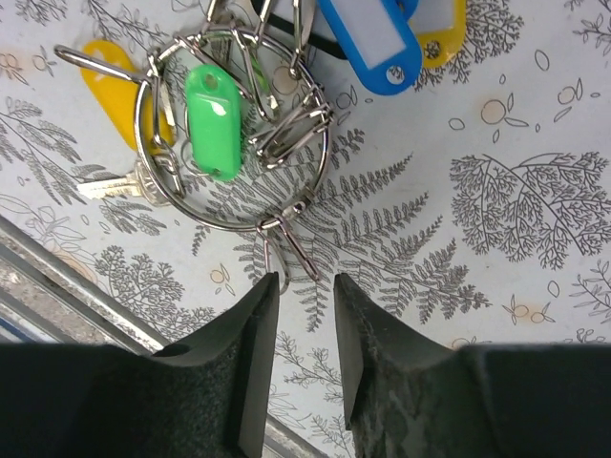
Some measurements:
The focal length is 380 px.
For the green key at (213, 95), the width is 2.0 cm.
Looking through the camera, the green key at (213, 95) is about 13.8 cm away.
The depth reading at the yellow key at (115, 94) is 15.4 cm.
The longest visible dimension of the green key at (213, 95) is 4.6 cm.
